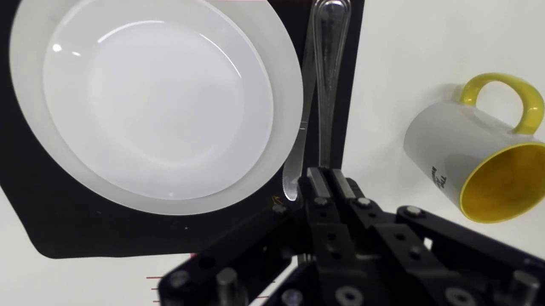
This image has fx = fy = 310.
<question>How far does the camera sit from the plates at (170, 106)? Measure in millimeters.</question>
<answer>Approx. 286 millimeters</answer>
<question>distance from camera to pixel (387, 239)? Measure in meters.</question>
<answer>Approx. 0.101 meters</answer>
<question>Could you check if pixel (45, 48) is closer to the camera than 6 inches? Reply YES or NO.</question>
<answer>NO</answer>
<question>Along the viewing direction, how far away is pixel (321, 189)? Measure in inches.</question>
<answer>Approx. 5.7 inches</answer>
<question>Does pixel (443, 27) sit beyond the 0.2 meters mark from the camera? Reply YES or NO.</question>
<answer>YES</answer>
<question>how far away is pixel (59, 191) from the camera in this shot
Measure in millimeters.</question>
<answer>Approx. 338 millimeters</answer>
